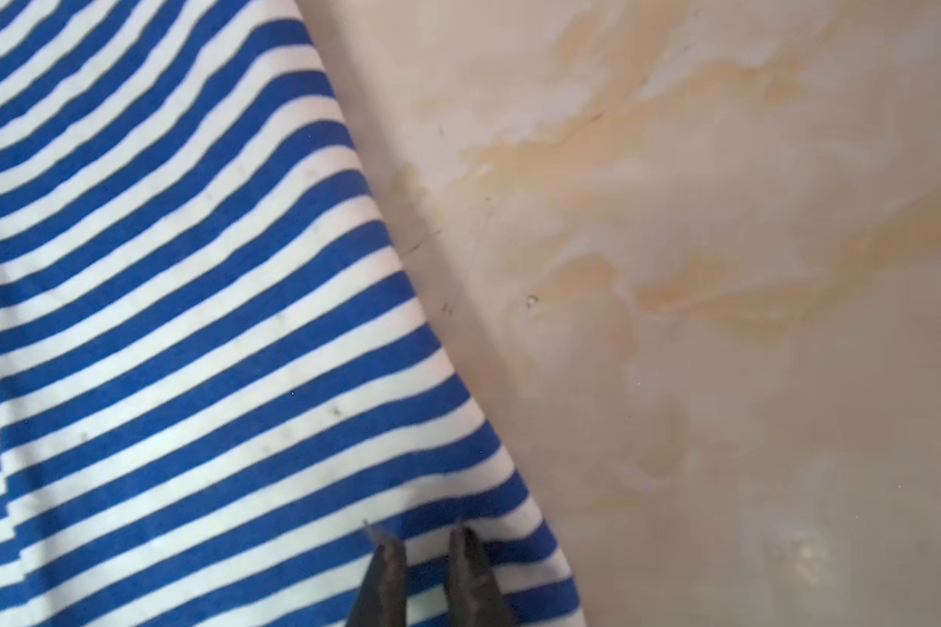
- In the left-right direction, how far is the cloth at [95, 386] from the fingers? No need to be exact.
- Maybe 0.07 meters left.
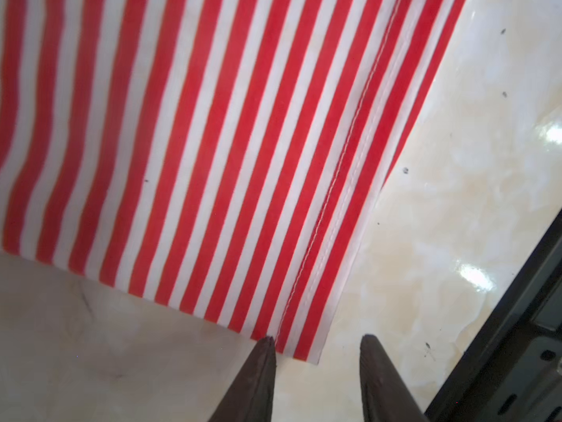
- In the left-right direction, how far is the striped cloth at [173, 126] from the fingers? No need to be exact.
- Maybe 0.05 meters left.
